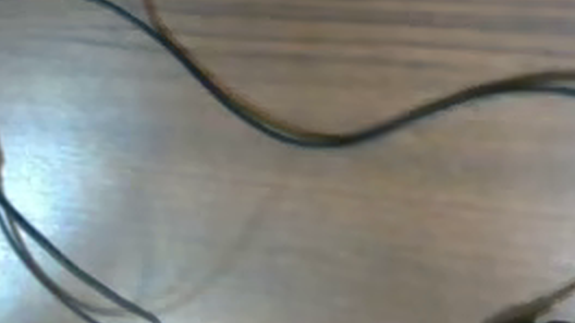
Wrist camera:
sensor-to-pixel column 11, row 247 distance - 17.7 inches.
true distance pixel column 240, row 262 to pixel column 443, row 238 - 4.3 inches.
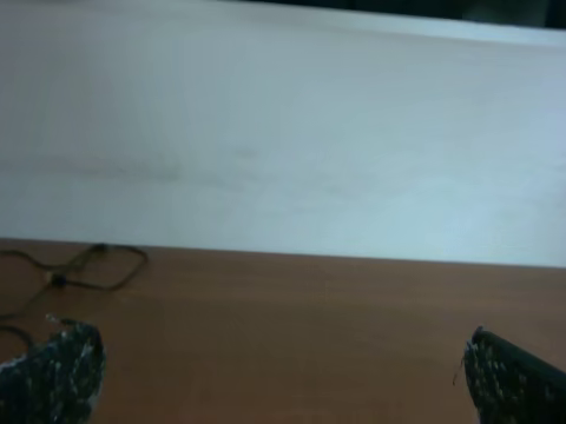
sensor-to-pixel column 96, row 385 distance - 3.7 inches.
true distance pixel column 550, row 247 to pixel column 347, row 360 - 19.2 inches.
